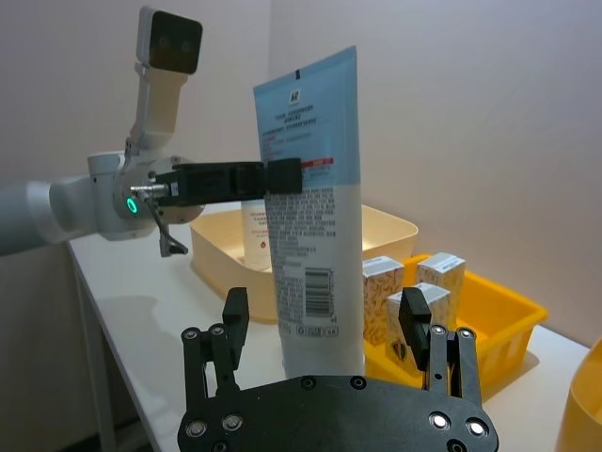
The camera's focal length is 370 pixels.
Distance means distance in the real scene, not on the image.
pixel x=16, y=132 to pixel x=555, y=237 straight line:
90.7 centimeters
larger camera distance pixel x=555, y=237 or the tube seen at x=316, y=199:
pixel x=555, y=237
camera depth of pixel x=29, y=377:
81.7 centimeters
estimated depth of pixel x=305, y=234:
19.3 centimeters
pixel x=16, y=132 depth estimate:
67.5 centimeters
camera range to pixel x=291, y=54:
87.0 centimeters
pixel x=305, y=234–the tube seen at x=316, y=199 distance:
1.9 centimeters
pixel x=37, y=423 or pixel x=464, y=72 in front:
pixel x=464, y=72
